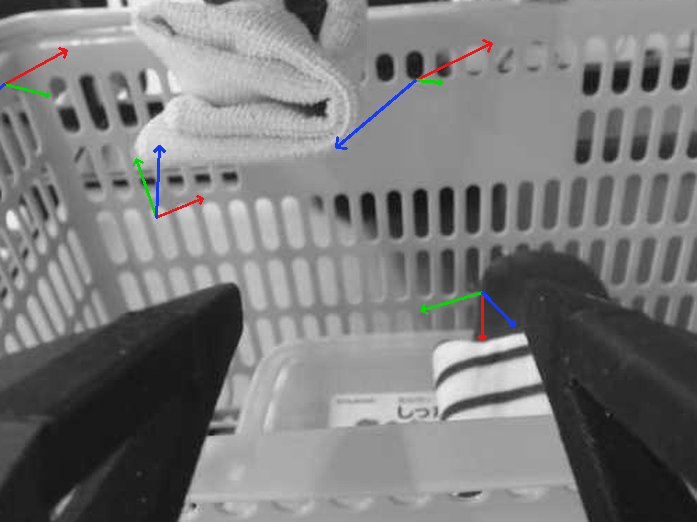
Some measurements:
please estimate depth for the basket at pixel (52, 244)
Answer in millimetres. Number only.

428

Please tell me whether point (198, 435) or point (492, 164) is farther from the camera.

point (492, 164)

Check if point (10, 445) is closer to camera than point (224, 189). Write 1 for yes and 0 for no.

1

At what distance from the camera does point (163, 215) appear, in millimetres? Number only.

483

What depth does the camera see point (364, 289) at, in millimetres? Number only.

487

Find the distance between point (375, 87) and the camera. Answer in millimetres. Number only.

426

